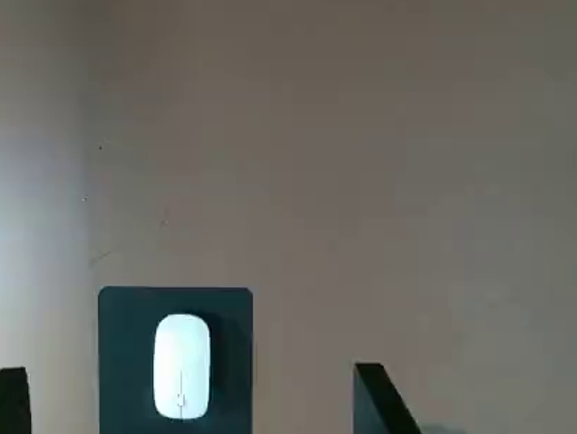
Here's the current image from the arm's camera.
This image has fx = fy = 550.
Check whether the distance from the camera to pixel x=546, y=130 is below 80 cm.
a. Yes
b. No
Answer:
a
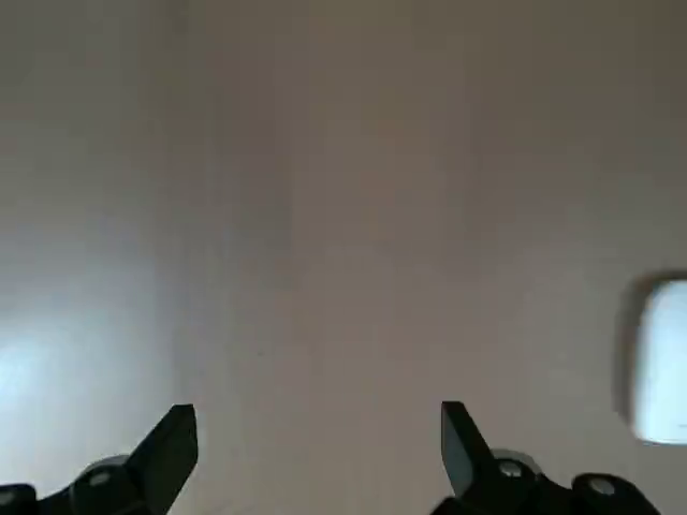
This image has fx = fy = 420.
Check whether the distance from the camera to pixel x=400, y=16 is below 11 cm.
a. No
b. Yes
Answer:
a
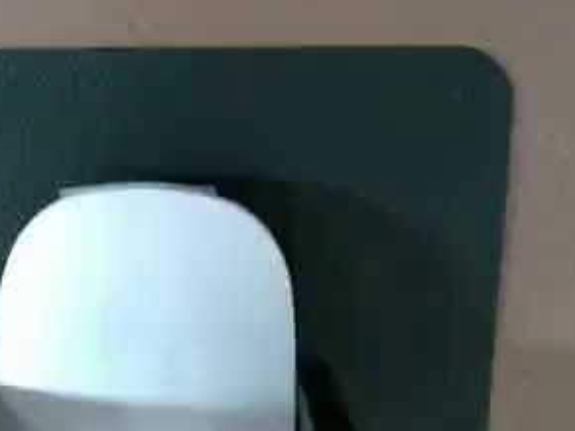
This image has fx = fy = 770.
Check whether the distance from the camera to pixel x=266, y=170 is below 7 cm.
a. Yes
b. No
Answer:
b
